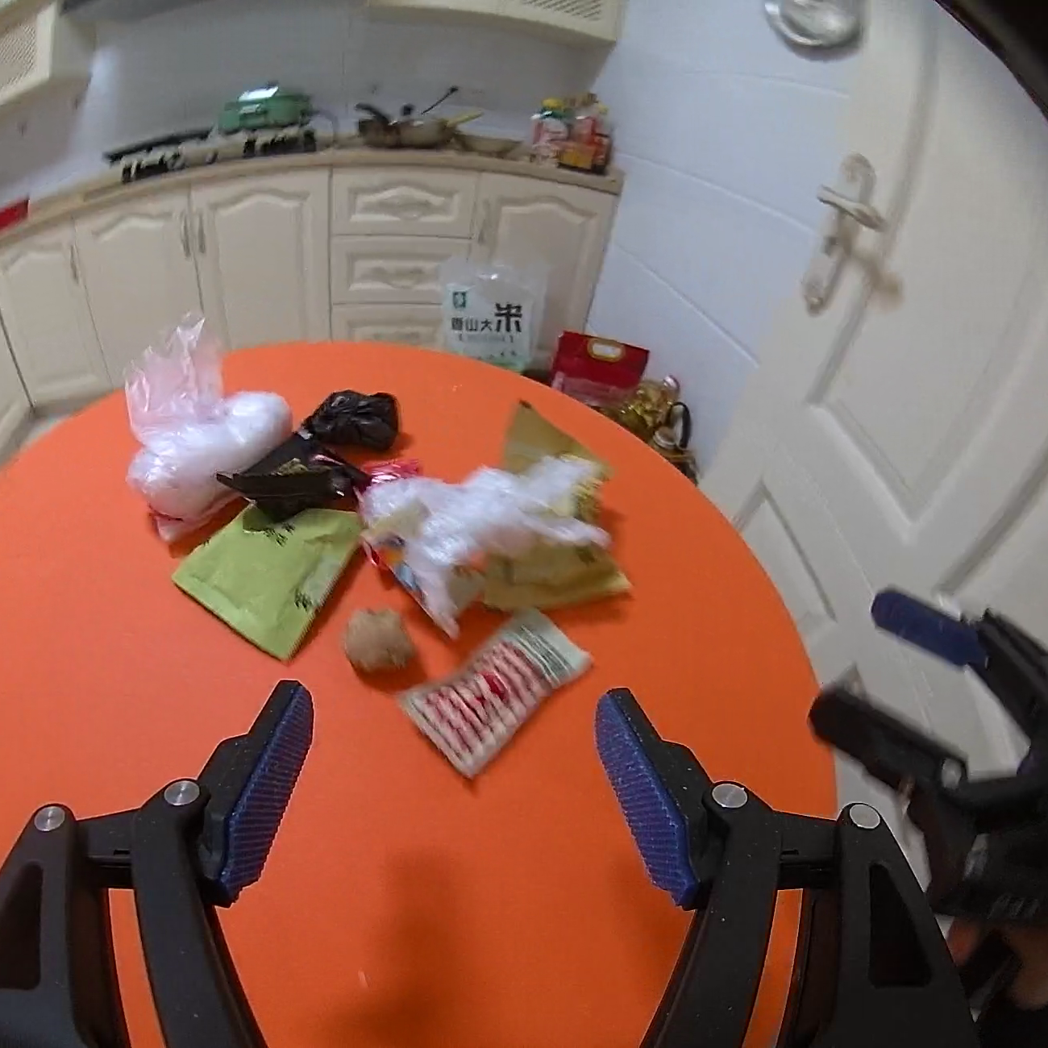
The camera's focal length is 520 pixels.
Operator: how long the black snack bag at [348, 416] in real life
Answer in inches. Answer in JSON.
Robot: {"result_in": 2.1}
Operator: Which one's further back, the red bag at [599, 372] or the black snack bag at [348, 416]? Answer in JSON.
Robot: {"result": "red bag"}
